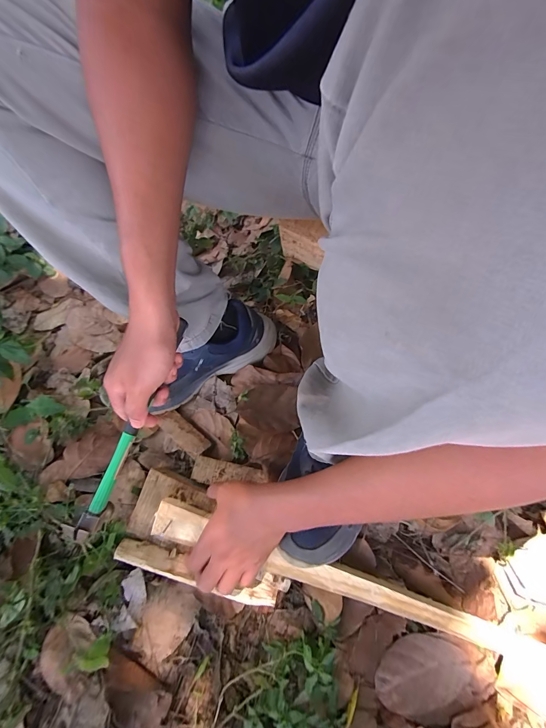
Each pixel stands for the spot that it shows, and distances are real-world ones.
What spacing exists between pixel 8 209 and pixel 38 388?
31.6 cm

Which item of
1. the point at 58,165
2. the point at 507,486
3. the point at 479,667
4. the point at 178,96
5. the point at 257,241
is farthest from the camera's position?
the point at 257,241

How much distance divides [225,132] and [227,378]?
0.340 metres

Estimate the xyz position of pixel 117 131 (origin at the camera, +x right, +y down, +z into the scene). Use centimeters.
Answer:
(-12.8, -19.2, 26.5)

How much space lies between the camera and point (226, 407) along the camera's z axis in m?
0.524

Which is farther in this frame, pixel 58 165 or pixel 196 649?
pixel 196 649

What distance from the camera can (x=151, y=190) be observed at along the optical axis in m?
0.288

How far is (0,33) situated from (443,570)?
2.267 ft

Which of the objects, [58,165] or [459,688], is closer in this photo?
[58,165]

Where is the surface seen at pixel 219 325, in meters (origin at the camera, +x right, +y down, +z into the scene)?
(-0.079, -0.057, 0.477)

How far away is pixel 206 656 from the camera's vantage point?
15.30 inches

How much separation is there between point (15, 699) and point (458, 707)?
502 mm

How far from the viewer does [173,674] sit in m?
0.388

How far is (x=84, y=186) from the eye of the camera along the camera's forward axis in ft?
1.118

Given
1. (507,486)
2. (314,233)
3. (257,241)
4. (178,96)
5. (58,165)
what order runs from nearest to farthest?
(507,486) → (178,96) → (58,165) → (314,233) → (257,241)

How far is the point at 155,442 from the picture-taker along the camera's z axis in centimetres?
50.8

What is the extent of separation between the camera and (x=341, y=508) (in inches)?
11.48

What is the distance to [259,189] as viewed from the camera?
1.286 ft

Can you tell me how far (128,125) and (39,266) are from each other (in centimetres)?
54.1

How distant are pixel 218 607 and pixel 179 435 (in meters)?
0.231

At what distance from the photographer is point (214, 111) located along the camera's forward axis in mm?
339

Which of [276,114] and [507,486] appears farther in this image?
[276,114]

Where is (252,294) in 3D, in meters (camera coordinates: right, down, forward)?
(-0.041, -0.135, 0.622)
